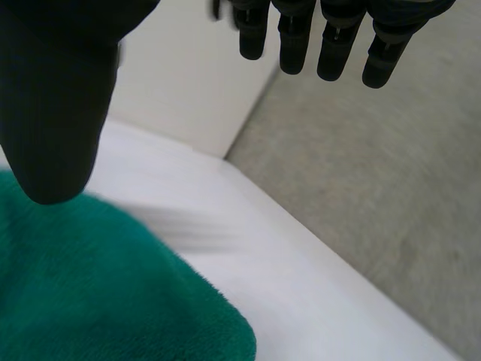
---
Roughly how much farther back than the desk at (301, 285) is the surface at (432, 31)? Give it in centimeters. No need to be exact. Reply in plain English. 22 cm more distance.
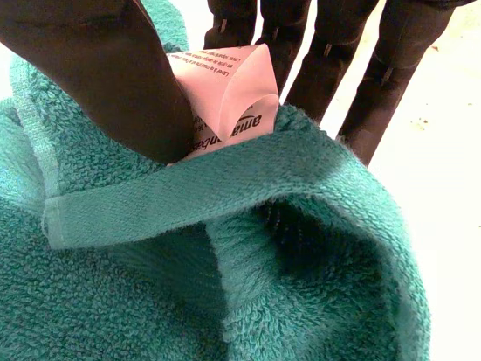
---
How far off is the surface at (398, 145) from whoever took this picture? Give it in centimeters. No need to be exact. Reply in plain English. It's 61 cm away.
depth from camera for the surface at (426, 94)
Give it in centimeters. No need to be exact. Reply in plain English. I'd say 57 cm.
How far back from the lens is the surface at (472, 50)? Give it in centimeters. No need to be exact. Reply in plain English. Estimated at 53 cm.
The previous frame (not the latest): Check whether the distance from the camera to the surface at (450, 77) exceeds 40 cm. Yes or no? yes
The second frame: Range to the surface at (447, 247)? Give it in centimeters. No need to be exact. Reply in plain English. Close to 46 cm.
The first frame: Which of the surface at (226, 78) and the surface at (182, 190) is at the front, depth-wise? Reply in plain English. I'd say the surface at (182, 190).
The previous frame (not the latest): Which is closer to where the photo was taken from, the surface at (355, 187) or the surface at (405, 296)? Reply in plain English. The nearer one is the surface at (405, 296).
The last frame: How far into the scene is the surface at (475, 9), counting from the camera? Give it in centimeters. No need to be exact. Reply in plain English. Approximately 52 cm.
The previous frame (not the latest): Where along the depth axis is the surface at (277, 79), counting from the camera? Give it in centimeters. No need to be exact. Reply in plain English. The depth is 94 cm.
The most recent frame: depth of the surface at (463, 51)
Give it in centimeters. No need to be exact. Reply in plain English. Approximately 53 cm.
